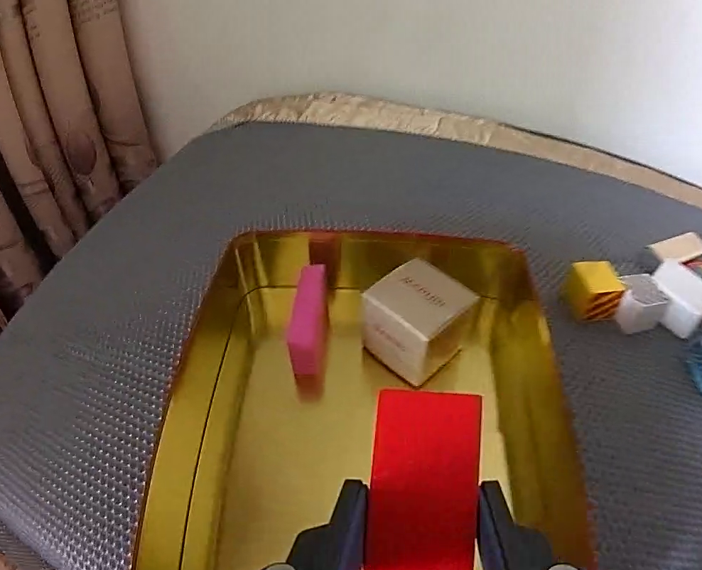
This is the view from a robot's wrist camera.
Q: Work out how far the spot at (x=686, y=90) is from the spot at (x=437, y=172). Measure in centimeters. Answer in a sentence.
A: The spot at (x=686, y=90) and the spot at (x=437, y=172) sit about 33.9 cm from each other.
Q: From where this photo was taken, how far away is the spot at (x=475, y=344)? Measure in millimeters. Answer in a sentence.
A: Looking through the camera, the spot at (x=475, y=344) is about 254 mm away.
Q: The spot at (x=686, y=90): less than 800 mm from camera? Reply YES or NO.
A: YES
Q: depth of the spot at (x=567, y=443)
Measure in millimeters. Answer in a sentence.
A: The range from the camera to the spot at (x=567, y=443) is 154 mm.
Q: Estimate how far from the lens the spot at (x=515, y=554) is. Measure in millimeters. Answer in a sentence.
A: Along the camera's viewing axis, the spot at (x=515, y=554) is 71 mm out.
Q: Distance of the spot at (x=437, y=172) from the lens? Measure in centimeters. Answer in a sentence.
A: The estimated depth of the spot at (x=437, y=172) from the camera is 40.8 cm.
